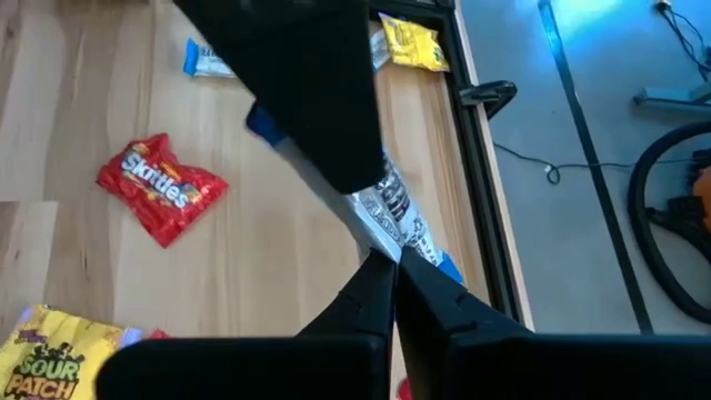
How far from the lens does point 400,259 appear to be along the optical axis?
0.313ft

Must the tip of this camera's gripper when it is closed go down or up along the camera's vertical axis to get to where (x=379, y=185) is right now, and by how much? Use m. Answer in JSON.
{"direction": "up", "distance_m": 0.023}

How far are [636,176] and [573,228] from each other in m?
0.457

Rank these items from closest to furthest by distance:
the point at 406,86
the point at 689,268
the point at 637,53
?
1. the point at 406,86
2. the point at 689,268
3. the point at 637,53

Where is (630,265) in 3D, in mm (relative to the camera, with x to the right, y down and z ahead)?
(1179, 284, 1571)

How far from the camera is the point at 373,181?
0.267ft

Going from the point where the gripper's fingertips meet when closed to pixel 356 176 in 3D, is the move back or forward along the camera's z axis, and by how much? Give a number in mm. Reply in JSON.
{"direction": "back", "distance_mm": 29}

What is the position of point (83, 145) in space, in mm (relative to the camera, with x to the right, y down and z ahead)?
(-225, -45, 288)

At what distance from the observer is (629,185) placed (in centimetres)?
168.9

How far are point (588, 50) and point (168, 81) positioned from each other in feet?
7.541

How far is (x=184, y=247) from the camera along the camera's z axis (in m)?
0.287

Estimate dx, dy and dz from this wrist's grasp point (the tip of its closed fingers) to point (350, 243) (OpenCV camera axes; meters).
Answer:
(-0.021, 0.021, 0.218)

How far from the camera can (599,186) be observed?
5.466ft

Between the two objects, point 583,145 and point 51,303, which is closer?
point 51,303

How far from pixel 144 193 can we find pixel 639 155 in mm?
2216

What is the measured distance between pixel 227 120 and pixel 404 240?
0.276m

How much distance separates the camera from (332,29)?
2.61 inches

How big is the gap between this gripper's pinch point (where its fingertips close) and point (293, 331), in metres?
0.212

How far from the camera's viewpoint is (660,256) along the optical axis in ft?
5.193

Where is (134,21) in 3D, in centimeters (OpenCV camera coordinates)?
(-21.3, -16.7, 33.4)

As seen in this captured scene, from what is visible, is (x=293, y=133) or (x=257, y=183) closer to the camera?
(x=293, y=133)

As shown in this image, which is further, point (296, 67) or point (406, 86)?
point (406, 86)

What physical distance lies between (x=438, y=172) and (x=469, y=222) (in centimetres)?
6.1

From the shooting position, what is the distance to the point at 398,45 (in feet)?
1.297

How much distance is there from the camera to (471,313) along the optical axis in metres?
0.065

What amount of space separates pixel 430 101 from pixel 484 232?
0.158 metres

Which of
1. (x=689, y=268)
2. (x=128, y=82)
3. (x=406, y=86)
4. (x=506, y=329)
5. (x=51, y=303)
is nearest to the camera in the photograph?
(x=506, y=329)
